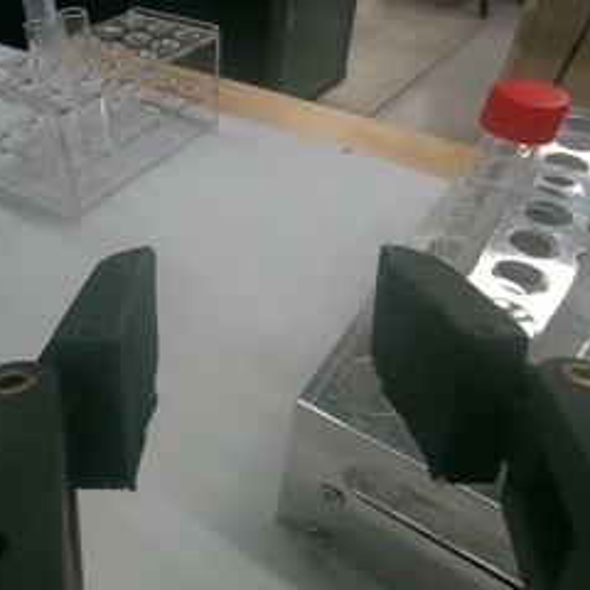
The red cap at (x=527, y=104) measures 2 cm across.
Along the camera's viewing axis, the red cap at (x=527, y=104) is 14 cm out.
